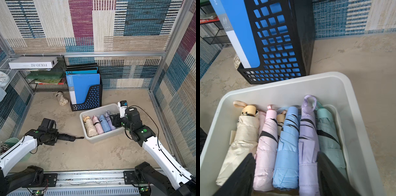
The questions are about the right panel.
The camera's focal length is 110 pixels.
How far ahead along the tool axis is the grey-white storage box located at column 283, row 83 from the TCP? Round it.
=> 16 centimetres.
